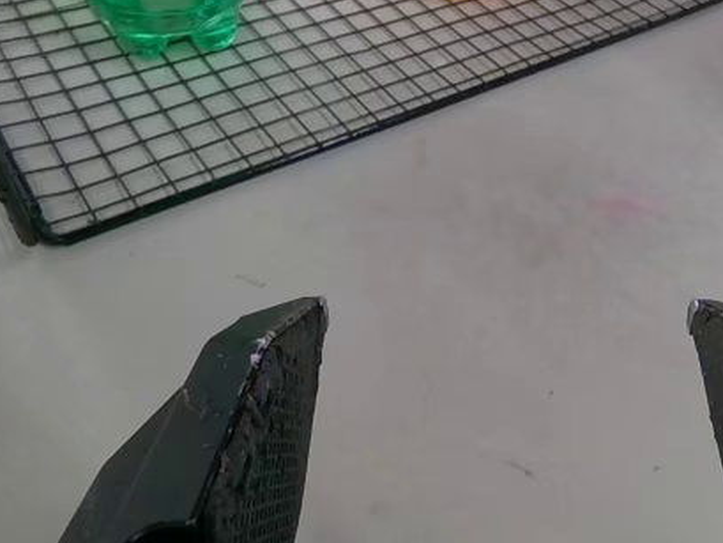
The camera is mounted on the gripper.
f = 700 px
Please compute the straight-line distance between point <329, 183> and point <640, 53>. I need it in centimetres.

16.0

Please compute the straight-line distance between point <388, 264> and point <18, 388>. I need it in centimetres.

10.2

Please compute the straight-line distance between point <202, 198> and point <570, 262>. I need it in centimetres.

11.8

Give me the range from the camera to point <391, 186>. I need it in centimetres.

23.4

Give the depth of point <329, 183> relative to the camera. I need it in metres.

0.233

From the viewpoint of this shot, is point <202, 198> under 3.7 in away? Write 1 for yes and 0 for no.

0

